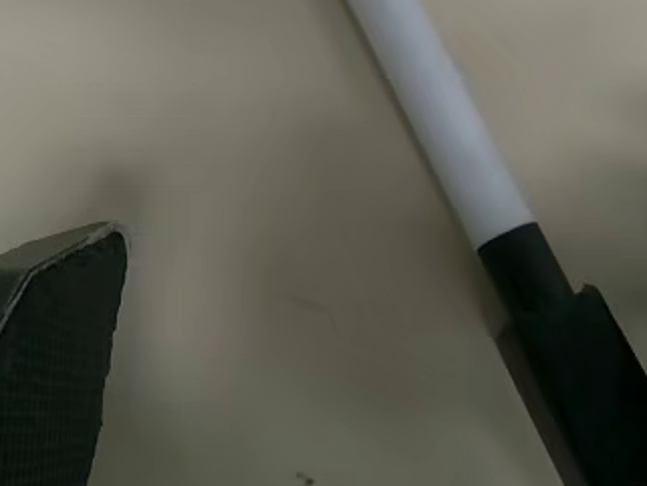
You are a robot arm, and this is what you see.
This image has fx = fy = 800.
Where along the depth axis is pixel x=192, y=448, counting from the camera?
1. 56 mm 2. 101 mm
2
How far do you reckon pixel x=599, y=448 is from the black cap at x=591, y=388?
7 mm.
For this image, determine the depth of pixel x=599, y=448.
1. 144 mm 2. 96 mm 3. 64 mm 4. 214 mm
2
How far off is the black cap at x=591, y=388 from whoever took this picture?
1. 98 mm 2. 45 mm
1
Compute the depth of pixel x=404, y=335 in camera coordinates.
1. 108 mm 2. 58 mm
1
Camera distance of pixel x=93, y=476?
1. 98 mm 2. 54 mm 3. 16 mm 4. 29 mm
1
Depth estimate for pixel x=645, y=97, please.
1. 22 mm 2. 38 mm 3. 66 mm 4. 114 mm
4
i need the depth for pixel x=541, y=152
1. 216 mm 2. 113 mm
2
